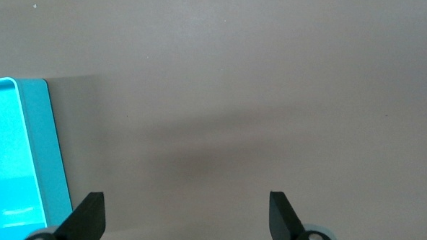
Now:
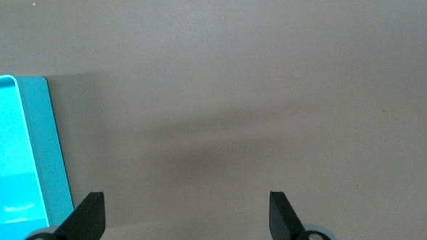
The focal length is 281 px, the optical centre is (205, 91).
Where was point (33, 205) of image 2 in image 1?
[32, 208]
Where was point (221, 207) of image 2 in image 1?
[222, 211]
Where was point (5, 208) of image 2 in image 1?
[3, 212]
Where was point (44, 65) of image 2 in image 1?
[44, 67]
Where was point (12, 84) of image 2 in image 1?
[12, 87]
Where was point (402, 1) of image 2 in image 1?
[405, 5]
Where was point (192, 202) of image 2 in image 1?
[193, 207]
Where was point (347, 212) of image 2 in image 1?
[349, 217]
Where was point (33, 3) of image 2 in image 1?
[34, 5]
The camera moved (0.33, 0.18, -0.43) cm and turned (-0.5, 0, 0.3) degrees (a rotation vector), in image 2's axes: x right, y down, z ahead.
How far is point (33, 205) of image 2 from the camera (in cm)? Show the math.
Same point in image 1: (32, 208)
Lens distortion: small
Corrected for the turn = (32, 208) rotated by (0.5, 0, -0.3) degrees = (33, 206)
Parallax in y = 206 − 205 = 1 px, too small to triangulate
Estimated depth ≈ 59.4 cm
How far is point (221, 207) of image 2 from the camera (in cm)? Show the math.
Same point in image 1: (222, 211)
Lens distortion: small
Corrected for the turn = (222, 211) rotated by (0.5, 0, -0.3) degrees = (223, 208)
Parallax in x = 223 − 221 = 2 px, too small to triangulate
Estimated depth ≈ 59.5 cm
